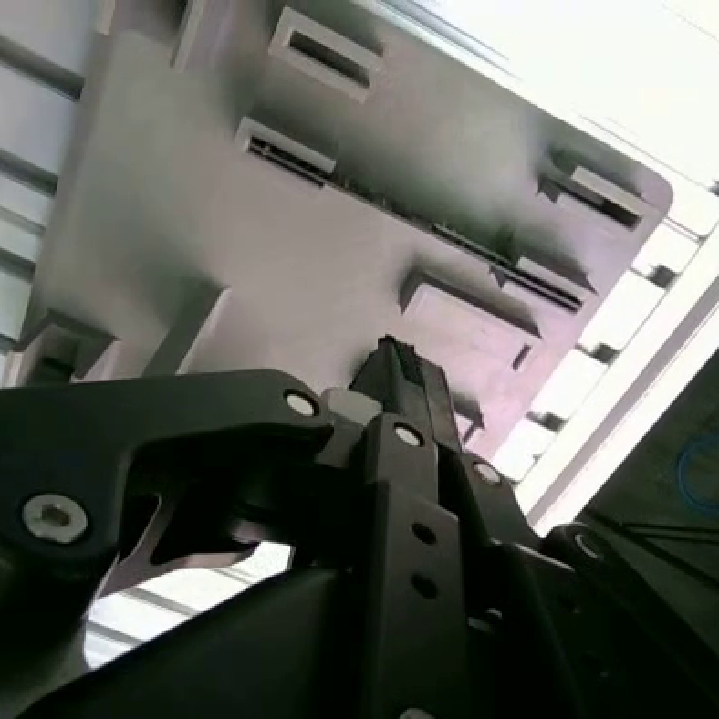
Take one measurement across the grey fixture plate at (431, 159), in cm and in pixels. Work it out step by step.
Real span ≈ 21.9 cm
Edges: (75, 146), (612, 287)
Span in the image = sqrt((612 - 75)^2 + (287 - 146)^2) = 555 px
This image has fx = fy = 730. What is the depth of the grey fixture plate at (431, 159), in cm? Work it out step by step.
Distance = focal length * real span / span in the image = 730 * 21.9 / 555 = 28.8 cm
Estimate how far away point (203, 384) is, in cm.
11.1
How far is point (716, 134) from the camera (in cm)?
26.7
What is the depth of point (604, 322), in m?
0.31
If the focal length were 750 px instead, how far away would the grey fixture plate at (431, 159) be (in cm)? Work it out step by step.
Distance = focal length * real span / span in the image = 750 * 21.9 / 555 = 29.6 cm
